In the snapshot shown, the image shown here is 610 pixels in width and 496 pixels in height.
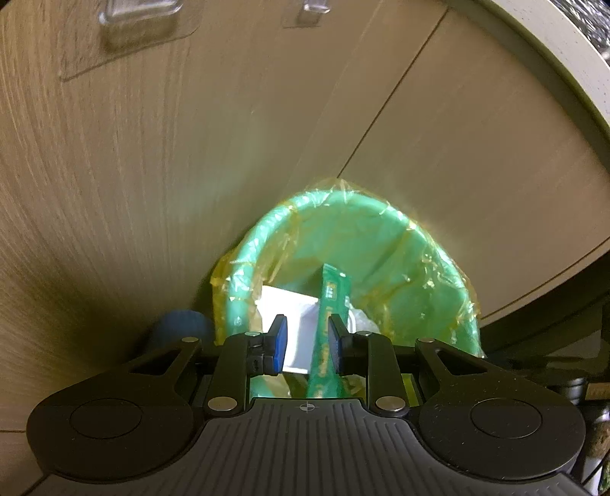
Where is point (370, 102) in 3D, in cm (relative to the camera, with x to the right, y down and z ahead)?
(7.9, -18.3, 31.0)

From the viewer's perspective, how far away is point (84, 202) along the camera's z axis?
87 mm

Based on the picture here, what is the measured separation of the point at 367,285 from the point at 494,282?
22.2 cm

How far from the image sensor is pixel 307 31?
0.446 feet

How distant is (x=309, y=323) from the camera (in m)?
0.402

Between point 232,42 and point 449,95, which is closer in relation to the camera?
point 232,42

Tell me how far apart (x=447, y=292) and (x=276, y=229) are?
256 millimetres

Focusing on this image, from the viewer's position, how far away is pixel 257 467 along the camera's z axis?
4.2cm

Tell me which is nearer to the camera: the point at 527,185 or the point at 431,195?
the point at 527,185

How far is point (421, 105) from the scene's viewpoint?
29.0cm

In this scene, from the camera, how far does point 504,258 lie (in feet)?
1.177

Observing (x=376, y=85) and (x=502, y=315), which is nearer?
(x=376, y=85)

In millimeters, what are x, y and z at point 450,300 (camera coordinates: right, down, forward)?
(205, 68, 363)

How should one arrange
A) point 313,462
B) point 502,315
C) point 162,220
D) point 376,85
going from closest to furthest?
point 313,462
point 162,220
point 376,85
point 502,315

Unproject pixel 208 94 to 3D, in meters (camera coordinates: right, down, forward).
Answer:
(-0.046, -0.074, 0.114)

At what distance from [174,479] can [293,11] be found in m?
0.184

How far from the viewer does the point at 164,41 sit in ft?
0.222

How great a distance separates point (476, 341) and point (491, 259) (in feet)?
0.450

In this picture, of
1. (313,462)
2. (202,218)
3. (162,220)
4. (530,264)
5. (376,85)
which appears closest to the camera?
(313,462)

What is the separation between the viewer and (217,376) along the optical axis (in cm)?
7.2

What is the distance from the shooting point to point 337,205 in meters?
0.346

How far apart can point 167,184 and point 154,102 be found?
0.055 metres

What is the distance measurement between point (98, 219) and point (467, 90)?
35.5 centimetres
